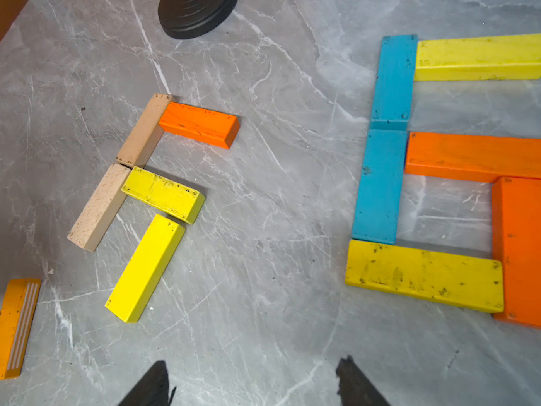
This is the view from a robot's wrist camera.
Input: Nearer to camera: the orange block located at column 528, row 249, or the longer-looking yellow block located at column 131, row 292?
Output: orange block
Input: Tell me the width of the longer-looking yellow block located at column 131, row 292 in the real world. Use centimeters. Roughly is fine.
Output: 3
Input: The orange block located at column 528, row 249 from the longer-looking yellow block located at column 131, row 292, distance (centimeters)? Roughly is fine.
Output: 29
